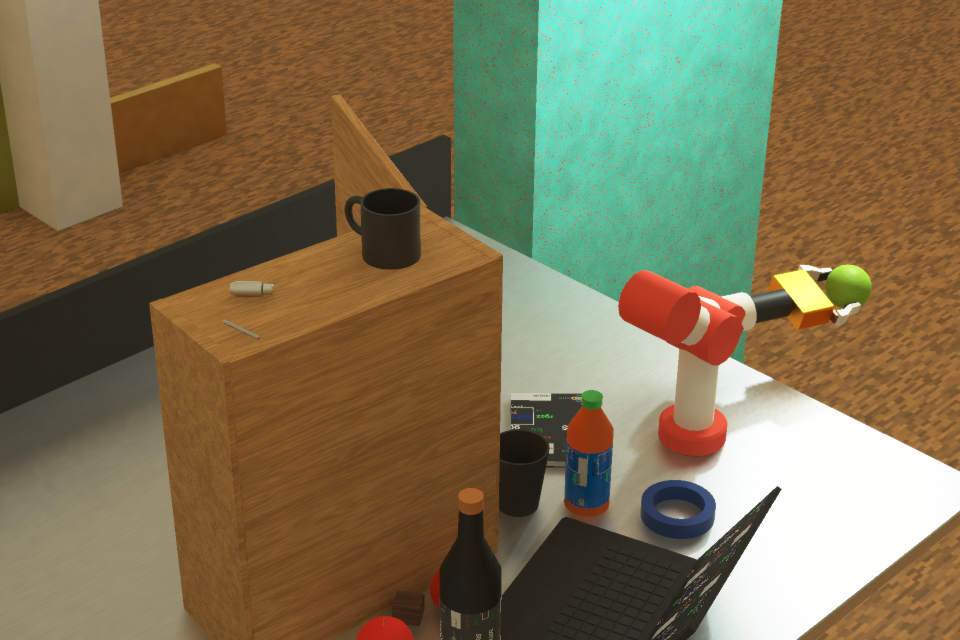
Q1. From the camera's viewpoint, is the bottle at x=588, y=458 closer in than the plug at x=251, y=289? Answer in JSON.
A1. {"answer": false}

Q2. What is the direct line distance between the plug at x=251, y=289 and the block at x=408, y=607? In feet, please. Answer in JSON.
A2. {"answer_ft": 1.6}

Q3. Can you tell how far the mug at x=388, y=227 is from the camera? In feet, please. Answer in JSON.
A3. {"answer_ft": 6.6}

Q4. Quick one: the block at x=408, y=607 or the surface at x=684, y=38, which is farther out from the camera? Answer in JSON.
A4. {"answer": "surface at x=684, y=38"}

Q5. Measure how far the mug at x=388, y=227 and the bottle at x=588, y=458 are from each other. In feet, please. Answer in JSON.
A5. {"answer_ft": 1.7}

